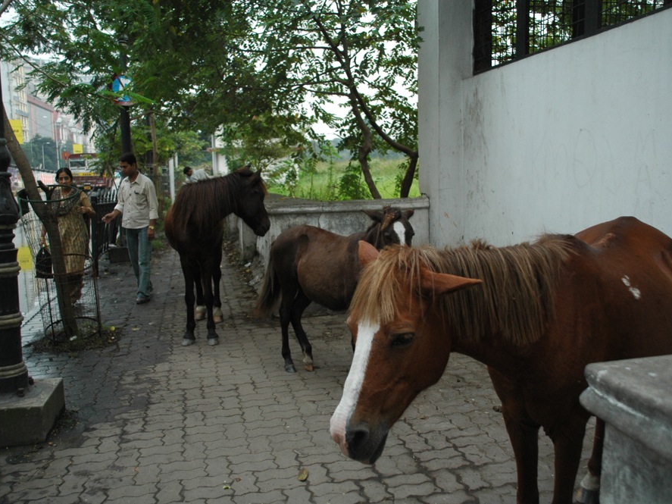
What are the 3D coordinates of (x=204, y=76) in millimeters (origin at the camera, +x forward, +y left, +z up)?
(8910, 2153, 2858)

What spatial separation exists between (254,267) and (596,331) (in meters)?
8.61

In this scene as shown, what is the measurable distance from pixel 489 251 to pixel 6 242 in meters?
3.48

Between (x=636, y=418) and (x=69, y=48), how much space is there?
30.8 feet

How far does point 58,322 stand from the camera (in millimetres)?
6442

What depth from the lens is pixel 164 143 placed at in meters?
19.1

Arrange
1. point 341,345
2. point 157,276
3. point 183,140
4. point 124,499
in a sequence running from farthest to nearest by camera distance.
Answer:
1. point 183,140
2. point 157,276
3. point 341,345
4. point 124,499

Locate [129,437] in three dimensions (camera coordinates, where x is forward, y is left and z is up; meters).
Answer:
(4.07, 1.55, -1.39)

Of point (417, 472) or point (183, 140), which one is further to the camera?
point (183, 140)

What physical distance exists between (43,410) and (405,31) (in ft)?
21.8

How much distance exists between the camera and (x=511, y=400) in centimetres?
250

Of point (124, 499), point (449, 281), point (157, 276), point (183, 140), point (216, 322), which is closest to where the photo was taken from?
point (449, 281)

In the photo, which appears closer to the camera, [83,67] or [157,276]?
[83,67]

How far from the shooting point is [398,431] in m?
4.04

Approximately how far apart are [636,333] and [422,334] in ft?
3.52

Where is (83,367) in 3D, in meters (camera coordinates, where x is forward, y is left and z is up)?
(5.68, 2.63, -1.20)

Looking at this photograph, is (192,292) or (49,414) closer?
(49,414)

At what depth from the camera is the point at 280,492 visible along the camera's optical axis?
3.28 meters

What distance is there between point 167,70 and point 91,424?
5.49m

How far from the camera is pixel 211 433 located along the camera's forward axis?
13.6ft

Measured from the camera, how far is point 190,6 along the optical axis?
8.27 metres

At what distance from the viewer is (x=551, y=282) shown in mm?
2248

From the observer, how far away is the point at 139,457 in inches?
148
